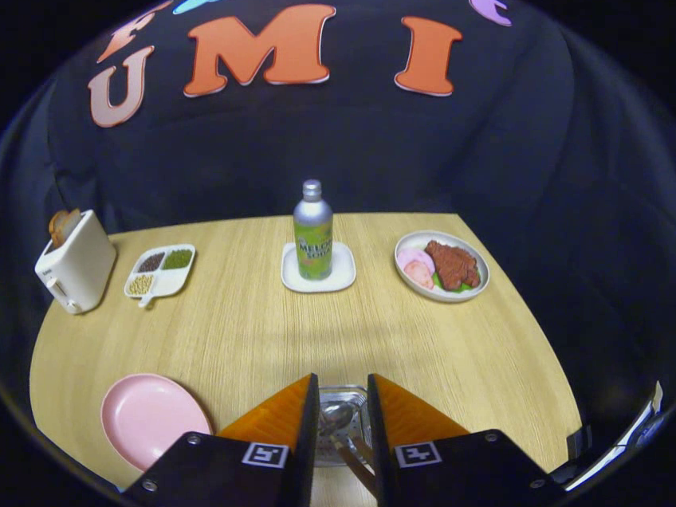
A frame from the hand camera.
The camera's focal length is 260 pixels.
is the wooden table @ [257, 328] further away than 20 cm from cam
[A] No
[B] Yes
B
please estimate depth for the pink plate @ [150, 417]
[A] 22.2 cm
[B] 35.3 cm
A
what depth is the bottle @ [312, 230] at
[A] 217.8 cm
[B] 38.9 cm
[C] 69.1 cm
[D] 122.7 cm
B
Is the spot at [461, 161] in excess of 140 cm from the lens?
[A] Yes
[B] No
B
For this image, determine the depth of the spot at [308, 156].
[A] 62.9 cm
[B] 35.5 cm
A
